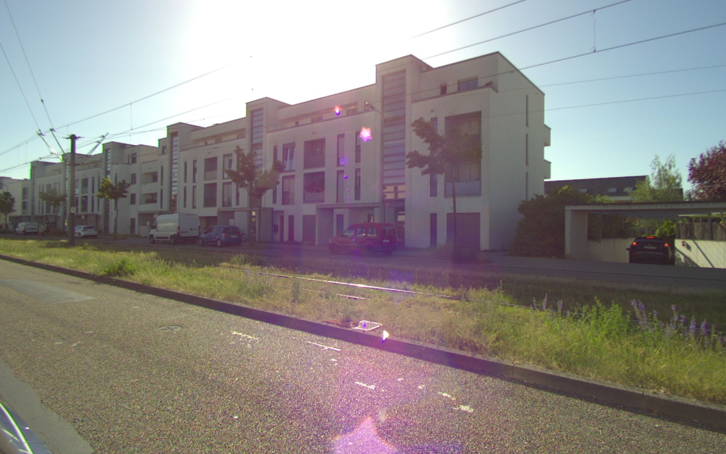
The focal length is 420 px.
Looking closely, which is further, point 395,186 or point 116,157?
point 116,157

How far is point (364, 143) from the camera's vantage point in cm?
3163

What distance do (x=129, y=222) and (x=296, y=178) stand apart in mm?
36049

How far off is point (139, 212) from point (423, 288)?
57.2 m

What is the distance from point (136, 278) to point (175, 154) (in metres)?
45.5

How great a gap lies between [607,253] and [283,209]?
24.6 metres

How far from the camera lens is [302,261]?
18.0 metres

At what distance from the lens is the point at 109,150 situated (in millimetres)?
59442

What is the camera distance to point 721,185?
24.9m

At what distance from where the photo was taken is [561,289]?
407 inches

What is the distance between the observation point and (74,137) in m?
26.8

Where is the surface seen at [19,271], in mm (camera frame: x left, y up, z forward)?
(10930, -1368, 13019)

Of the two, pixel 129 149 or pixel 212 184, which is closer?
pixel 212 184

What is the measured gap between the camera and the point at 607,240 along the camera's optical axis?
25.7 meters

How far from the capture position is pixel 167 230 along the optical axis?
34.1 m

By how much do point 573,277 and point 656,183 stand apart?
47948mm

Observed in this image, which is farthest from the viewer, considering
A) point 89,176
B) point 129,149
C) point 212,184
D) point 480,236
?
point 89,176

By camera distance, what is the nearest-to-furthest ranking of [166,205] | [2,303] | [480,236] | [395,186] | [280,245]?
[2,303], [480,236], [395,186], [280,245], [166,205]

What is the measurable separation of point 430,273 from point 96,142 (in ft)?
86.6

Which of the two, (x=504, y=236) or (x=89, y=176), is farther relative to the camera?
(x=89, y=176)

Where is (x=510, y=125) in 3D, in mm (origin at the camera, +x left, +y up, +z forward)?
(-9922, 6648, 28652)

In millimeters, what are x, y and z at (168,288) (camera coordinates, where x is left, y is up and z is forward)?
(3980, -1236, 8502)

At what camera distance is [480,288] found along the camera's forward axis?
10.2m
